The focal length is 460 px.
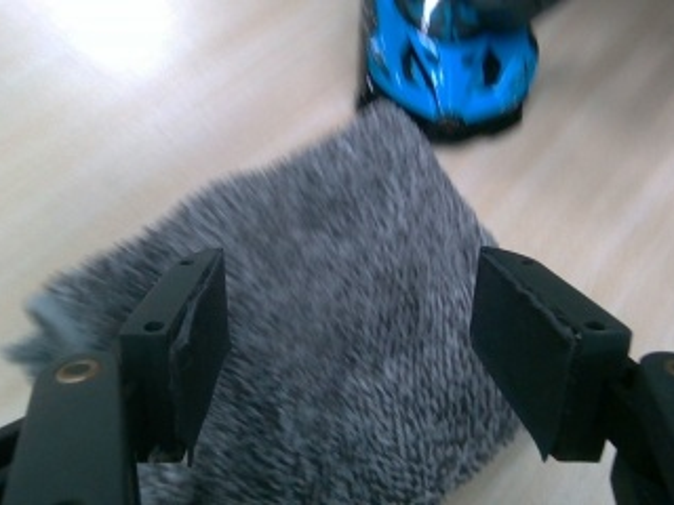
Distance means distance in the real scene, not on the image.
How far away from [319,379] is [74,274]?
3.31 inches

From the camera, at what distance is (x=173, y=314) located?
7.2 cm

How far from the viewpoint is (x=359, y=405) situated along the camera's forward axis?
0.446 ft

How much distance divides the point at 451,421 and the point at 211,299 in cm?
8.5

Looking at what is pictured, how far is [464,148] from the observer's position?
0.181m

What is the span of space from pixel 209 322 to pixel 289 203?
0.272 feet

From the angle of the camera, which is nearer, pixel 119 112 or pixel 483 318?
pixel 483 318

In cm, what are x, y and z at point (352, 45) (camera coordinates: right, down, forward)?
(0.7, -9.1, 20.1)

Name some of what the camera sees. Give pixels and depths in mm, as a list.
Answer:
- cloth (344,306): 148 mm

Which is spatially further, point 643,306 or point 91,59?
point 91,59

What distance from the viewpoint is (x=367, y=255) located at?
0.156 metres

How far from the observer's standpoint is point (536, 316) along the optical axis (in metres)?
0.078

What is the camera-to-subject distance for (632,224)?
6.84 inches

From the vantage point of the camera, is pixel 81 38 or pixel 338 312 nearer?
pixel 338 312

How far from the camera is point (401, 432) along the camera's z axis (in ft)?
0.439

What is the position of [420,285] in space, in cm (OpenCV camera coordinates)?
(2.6, 1.0, 14.9)

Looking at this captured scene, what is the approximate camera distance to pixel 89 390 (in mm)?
60

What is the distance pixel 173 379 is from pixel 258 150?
120mm
